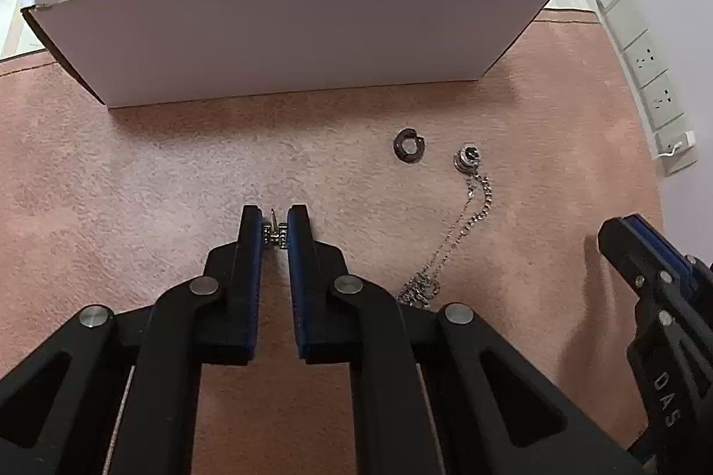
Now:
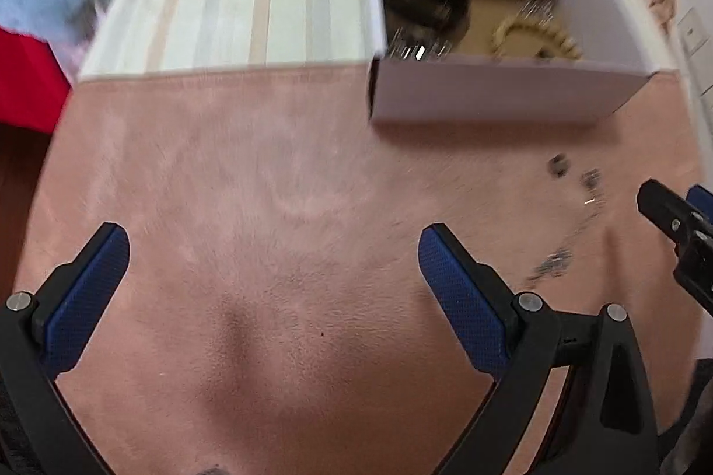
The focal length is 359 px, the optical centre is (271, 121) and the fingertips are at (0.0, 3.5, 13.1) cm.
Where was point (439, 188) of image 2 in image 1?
[202, 192]
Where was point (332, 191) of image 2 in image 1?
[60, 204]
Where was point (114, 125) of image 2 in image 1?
out of view
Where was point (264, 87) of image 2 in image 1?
[8, 81]
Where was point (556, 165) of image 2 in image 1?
[405, 143]
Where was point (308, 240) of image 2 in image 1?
[38, 270]
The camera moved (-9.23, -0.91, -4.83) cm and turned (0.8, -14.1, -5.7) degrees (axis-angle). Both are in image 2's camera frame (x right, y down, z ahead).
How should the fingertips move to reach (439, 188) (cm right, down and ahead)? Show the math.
Same point in image 1: (202, 192)
Lens distortion: too large to triangulate
Depth ≈ 18.4 cm
Right of the camera ≈ 9.5 cm
Down from the camera ≈ 3.8 cm
From the fingertips = (right, down, depth) - fingertips = (9.5, 3.8, 18.4) - (0.0, 3.5, 13.1) = (9.5, 0.3, 5.3) cm
Between the fingers? no
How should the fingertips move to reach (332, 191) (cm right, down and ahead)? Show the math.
Same point in image 1: (60, 204)
Lens distortion: too large to triangulate
Depth ≈ 19.6 cm
Right of the camera = (x - centre x) · depth / focal length = (332 - 271) · 19.6 / 359 = 3.3 cm
Down from the camera = (y - centre y) · depth / focal length = (191 - 121) · 19.6 / 359 = 3.8 cm
From the fingertips = (right, down, depth) - fingertips = (3.3, 3.8, 19.6) - (0.0, 3.5, 13.1) = (3.3, 0.3, 6.5) cm
Between the fingers? no
